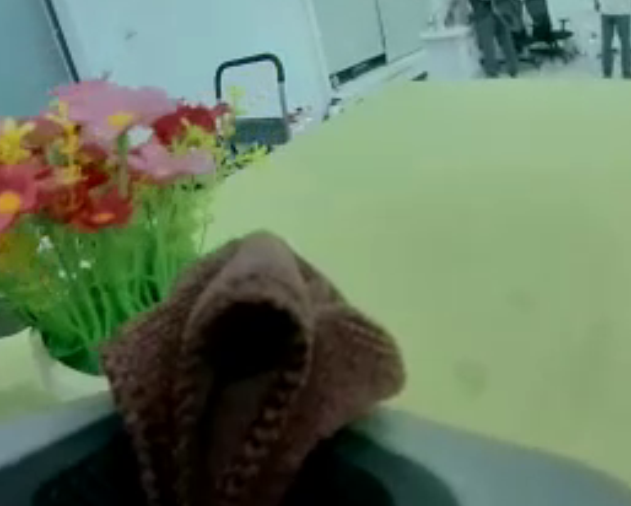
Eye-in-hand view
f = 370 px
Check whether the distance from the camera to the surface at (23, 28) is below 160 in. Yes
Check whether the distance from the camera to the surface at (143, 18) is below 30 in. No
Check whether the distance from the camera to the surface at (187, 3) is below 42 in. No
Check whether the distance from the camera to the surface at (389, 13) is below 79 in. No
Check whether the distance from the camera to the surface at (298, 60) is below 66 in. No
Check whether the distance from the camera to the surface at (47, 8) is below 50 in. No
